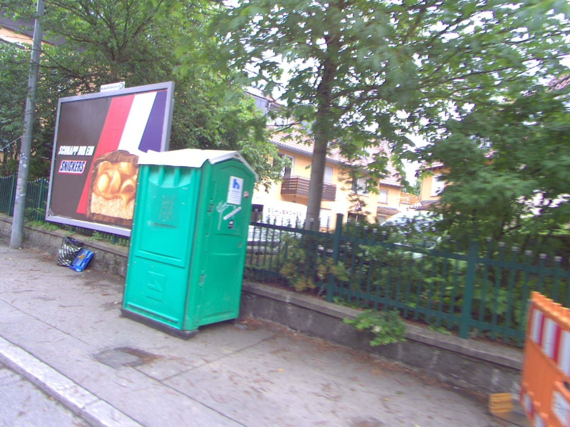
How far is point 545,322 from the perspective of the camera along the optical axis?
291 centimetres

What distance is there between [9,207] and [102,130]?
14.3ft

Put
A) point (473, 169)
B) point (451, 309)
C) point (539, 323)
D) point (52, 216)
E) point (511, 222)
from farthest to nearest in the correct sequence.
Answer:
point (52, 216) > point (451, 309) > point (511, 222) > point (473, 169) > point (539, 323)

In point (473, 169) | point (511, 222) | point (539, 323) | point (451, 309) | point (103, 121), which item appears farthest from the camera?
point (103, 121)

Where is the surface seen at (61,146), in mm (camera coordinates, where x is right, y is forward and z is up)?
(-5104, 7838, 1482)

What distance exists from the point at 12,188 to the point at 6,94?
7.58ft

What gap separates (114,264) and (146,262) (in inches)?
113

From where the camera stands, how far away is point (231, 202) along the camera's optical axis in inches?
170

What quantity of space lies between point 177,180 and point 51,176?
5.63 meters

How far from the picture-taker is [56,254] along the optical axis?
7.63 meters

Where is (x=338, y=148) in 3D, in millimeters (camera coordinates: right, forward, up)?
(744, 4978, 871)

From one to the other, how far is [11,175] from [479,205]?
12.9 m

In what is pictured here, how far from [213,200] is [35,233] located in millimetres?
6634

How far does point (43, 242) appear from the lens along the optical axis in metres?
7.95

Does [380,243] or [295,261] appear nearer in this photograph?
[295,261]

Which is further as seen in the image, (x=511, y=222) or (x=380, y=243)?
(x=380, y=243)

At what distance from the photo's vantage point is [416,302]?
174 inches

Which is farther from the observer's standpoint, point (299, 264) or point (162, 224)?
point (299, 264)

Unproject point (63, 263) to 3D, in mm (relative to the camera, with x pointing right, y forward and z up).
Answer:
(-4416, 6794, -951)

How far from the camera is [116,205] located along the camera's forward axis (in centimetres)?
673

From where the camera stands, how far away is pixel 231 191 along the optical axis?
14.1 feet

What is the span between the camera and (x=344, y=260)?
4839 millimetres

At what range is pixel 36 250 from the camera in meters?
8.05
